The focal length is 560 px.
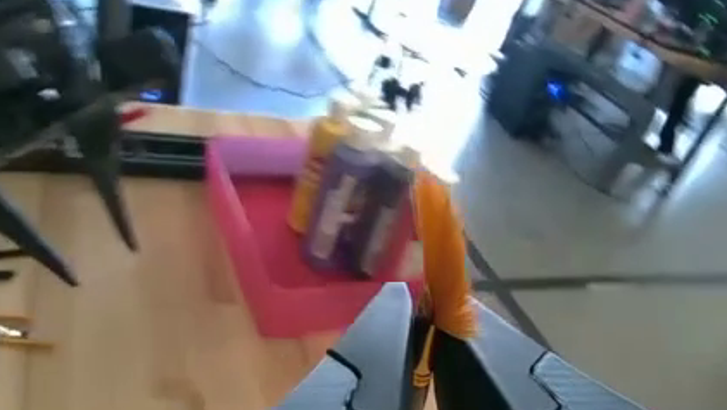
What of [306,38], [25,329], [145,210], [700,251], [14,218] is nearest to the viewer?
[14,218]

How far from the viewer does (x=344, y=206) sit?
0.553m

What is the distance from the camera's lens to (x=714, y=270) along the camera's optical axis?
108.77 inches

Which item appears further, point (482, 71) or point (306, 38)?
point (482, 71)

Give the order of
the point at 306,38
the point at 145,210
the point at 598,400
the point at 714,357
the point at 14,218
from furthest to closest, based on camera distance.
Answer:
the point at 306,38 → the point at 714,357 → the point at 145,210 → the point at 14,218 → the point at 598,400

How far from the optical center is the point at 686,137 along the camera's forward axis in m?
3.447

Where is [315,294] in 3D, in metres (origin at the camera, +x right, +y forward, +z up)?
(-0.040, 0.474, -0.076)

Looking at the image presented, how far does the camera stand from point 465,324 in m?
0.085

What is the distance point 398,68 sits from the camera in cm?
259.4

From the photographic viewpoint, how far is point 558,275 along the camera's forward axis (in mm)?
2318

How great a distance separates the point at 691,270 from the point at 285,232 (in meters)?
2.682

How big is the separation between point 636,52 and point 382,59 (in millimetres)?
1733

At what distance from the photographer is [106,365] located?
430 mm

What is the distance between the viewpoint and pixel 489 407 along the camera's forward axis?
0.221ft

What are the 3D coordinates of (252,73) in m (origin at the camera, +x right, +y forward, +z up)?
(-0.596, 3.073, 0.711)

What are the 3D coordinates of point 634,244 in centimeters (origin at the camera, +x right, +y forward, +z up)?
(135.0, 274.6, -19.7)

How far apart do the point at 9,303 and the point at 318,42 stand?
355.4 cm

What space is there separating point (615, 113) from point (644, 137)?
0.284m

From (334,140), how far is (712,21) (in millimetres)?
3328

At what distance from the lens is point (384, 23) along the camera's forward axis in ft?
14.130

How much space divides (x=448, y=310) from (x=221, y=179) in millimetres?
511

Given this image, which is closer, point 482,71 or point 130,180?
point 130,180

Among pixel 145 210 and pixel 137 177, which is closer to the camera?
pixel 145 210
